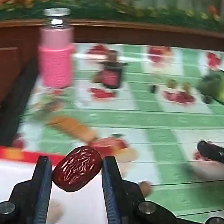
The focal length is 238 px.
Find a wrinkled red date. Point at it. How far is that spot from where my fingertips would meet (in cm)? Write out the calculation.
Where the fingertips would meet: at (76, 162), depth ≈ 13.1 cm
Wrinkled red date: at (78, 173), depth ≈ 11.2 cm
Forward = object depth − fingertip depth = 11.2 − 13.1 = -1.9 cm
Right of the fingertips ≈ 0.1 cm
Down from the fingertips ≈ 0.1 cm
Straight-line distance = √(forward² + right² + down²) = √((-1.9)² + 0.1² + 0.1²) = 1.9 cm
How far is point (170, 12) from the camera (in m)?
1.371
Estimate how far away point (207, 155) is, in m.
0.274
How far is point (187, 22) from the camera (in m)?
1.382
